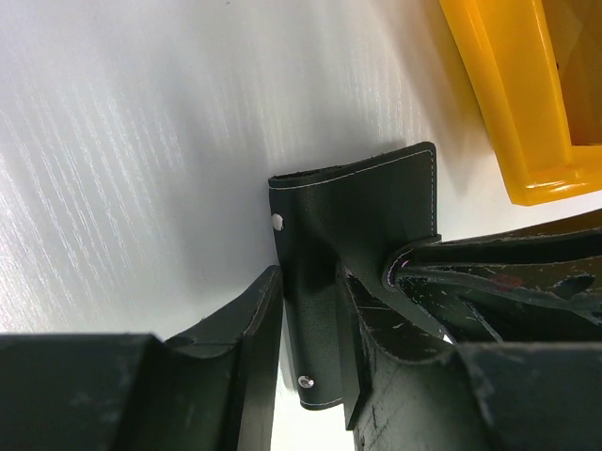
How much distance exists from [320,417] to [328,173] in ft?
0.409

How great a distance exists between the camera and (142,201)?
121mm

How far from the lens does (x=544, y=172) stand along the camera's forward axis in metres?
0.164

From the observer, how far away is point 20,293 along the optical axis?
11.0 cm

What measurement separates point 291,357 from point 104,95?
0.126m

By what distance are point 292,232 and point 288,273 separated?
0.018m

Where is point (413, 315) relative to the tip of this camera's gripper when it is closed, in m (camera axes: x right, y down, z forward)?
(0.051, 0.024, 0.027)

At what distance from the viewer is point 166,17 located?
112 millimetres

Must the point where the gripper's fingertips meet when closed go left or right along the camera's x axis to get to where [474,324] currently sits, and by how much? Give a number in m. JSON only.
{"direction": "right", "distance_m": 0.058}

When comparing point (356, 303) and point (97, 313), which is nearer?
point (356, 303)

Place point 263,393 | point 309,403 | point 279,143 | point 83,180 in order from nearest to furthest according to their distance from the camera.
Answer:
point 263,393
point 83,180
point 279,143
point 309,403

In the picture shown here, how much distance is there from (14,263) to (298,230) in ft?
0.297

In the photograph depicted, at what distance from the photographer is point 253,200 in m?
0.140

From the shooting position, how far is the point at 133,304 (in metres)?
0.127

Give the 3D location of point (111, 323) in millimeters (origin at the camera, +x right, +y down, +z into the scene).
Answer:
(-67, 34, 125)

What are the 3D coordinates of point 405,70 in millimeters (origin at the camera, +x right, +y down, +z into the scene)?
(44, -68, 160)

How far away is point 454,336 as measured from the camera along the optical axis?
143 millimetres

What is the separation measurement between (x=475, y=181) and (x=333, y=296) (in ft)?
0.350

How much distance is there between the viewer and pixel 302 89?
139mm

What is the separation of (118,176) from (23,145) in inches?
1.00

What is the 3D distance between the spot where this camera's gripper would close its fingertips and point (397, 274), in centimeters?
3.9

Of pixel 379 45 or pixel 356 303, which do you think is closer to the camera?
pixel 356 303

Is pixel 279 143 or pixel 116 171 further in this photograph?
pixel 279 143

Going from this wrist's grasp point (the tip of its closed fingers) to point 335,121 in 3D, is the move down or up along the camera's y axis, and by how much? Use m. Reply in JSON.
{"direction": "up", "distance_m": 0.062}

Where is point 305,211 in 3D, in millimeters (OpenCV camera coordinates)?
(0, -5, 139)

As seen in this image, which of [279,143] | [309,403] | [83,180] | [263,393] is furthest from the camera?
[309,403]

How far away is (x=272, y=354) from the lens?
106 mm
